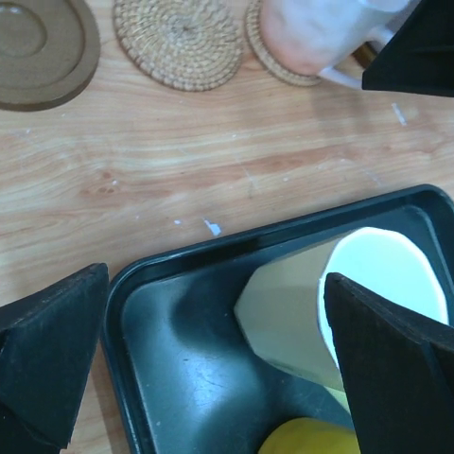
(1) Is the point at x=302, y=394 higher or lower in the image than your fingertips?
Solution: lower
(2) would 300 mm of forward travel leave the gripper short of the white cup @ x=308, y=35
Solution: no
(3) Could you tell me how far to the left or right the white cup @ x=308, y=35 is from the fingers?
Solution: right 7 cm
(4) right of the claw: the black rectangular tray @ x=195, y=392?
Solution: no
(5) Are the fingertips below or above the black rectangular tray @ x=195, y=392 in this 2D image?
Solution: above
